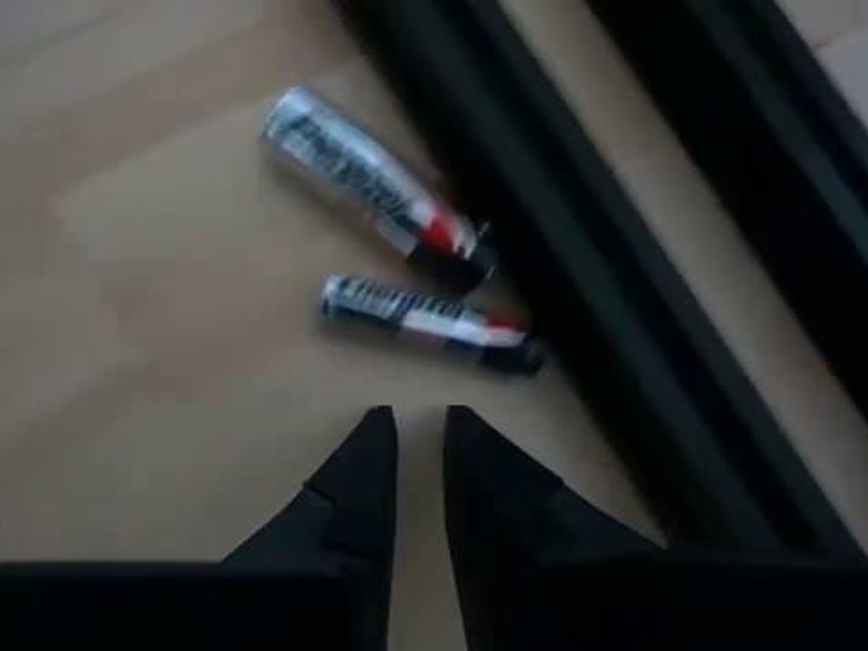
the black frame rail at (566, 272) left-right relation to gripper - Right
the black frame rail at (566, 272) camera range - 4.1 inches
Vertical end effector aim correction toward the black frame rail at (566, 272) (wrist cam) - Up
